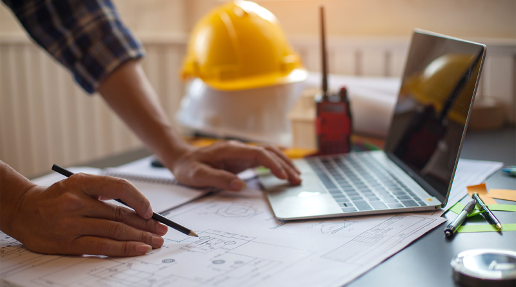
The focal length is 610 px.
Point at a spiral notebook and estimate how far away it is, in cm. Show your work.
Pixel: (143, 182)
Opposite edges: (32, 179), (213, 189)
Span in pixels = √((213 - 32)² + (189 - 179)²) = 181 px
Real span ≈ 26.4 cm
Depth = focal length × real span / span in pixels = 610 × 26.4 / 181 = 89.0 cm
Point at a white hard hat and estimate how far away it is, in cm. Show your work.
Pixel: (240, 111)
Opposite edges: (180, 109), (287, 113)
Span in pixels = √((287 - 180)² + (113 - 109)²) = 107 px
Real span ≈ 21.0 cm
Depth = focal length × real span / span in pixels = 610 × 21.0 / 107 = 119.7 cm
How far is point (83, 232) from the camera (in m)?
0.659
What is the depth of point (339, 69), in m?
1.539
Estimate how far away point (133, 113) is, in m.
0.974
